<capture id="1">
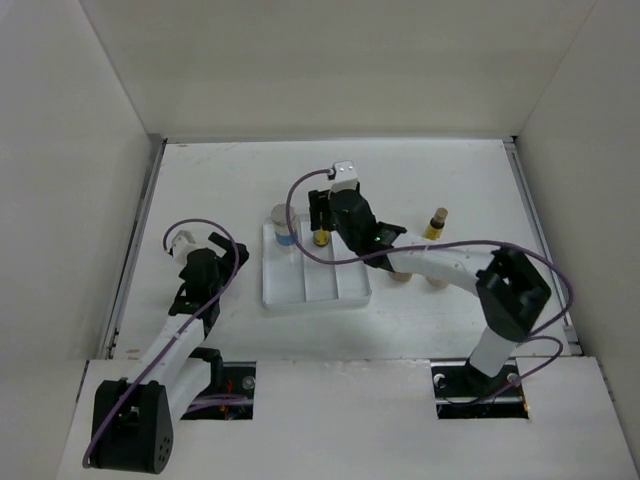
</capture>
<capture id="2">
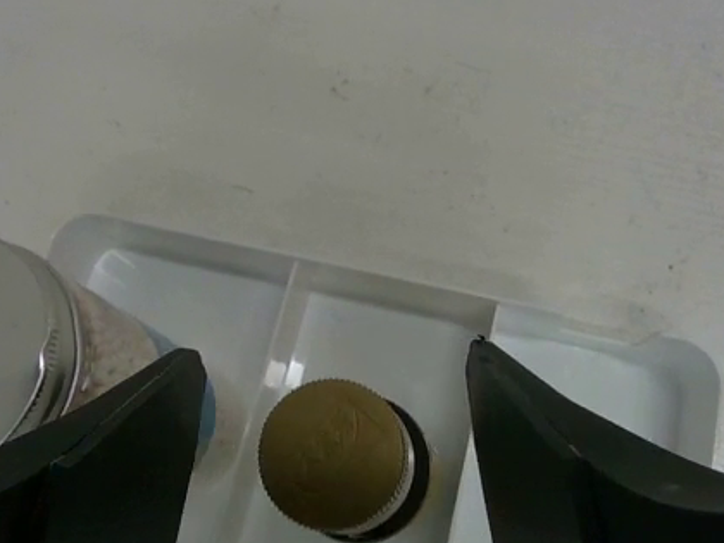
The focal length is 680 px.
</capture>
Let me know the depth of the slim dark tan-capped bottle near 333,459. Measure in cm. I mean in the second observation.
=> Looks like 12.6 centimeters.
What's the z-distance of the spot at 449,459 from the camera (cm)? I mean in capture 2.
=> I'd say 26.8 centimeters.
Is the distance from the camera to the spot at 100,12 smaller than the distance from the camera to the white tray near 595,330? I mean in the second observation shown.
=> no
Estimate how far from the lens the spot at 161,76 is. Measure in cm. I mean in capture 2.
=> Somewhere near 34.0 centimeters.
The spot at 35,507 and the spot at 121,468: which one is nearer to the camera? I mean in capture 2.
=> That's the spot at 35,507.
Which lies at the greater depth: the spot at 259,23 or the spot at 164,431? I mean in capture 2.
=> the spot at 259,23
